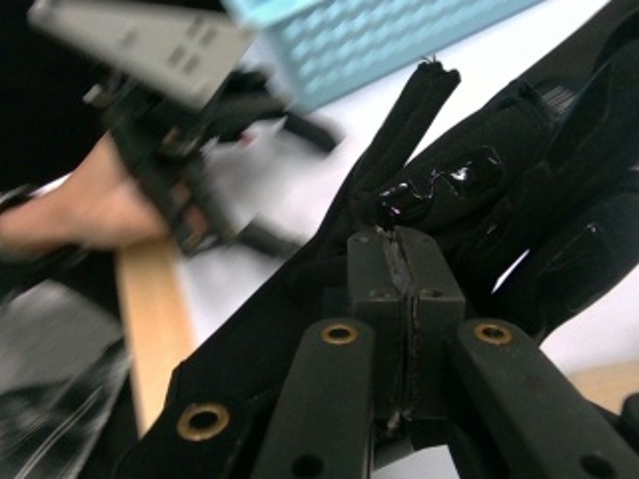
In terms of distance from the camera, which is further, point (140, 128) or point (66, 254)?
point (66, 254)

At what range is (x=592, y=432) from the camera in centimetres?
4.8

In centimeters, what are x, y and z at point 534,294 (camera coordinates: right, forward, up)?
(4.5, 8.8, -1.2)

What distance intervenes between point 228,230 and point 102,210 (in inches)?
3.58

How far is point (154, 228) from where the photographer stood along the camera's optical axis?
28.3 cm

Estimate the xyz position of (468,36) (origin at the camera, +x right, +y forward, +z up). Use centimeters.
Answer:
(11.8, 33.5, 16.1)

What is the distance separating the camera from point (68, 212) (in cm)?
29.0

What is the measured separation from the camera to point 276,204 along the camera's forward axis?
1.001 ft

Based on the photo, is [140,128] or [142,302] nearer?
[140,128]

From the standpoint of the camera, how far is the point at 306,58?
12.23 inches

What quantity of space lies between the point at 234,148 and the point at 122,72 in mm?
139

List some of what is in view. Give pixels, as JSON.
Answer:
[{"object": "black glove", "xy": [538, 160]}]

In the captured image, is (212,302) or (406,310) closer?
(406,310)

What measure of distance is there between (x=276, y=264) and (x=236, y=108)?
9.8 centimetres

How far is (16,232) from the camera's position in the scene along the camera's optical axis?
0.313 metres

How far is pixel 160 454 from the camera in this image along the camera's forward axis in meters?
0.052

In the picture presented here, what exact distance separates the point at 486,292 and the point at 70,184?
278 mm

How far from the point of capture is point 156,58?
203 millimetres
